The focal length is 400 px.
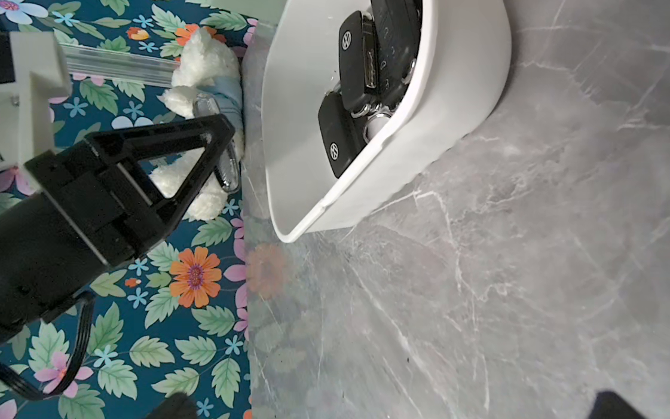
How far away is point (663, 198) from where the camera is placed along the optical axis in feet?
0.430

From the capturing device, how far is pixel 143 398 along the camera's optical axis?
745 mm

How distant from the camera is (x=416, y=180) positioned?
26.5cm

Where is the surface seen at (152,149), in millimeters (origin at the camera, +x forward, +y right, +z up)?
(243, -102, 33)

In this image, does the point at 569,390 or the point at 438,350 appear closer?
the point at 569,390

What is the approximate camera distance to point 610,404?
0.269 ft

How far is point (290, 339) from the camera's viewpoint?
0.513 metres

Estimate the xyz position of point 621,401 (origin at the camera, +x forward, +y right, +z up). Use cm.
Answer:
(8.1, 6.1, -3.8)

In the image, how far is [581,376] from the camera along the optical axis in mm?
162

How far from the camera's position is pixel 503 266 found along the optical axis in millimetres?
199

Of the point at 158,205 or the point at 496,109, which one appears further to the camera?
the point at 158,205

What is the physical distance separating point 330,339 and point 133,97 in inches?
26.58

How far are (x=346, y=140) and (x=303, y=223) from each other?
0.071 m

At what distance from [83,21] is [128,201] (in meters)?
0.660

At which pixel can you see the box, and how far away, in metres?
[461, 40], 0.160 metres

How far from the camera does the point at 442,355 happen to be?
24.4 centimetres

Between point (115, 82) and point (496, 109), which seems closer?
point (496, 109)

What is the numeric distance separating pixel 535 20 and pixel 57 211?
247 mm
